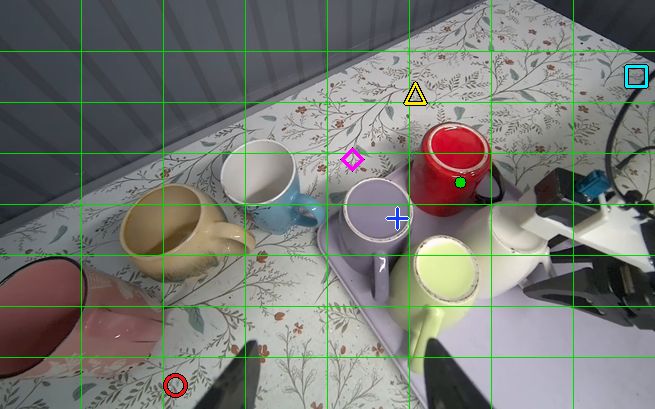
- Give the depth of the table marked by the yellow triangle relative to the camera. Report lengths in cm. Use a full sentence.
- The table marked by the yellow triangle appears at a camera distance of 48.6 cm.
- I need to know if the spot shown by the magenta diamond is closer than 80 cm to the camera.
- Yes
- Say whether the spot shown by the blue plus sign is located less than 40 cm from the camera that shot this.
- Yes
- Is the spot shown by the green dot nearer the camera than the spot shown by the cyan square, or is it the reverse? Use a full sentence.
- Of the spot shown by the green dot and the spot shown by the cyan square, the shallower in depth is the spot shown by the green dot.
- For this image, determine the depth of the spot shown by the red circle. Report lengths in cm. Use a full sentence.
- The z-distance from the camera to the spot shown by the red circle is 30.7 cm.
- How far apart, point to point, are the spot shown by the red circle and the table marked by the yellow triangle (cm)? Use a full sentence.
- In the real scene, the spot shown by the red circle and the table marked by the yellow triangle are separated by 52.1 cm, point to point.
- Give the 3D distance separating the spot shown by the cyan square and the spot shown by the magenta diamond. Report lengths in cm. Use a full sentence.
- As the crow flies, the spot shown by the cyan square to the spot shown by the magenta diamond is 54.7 cm.
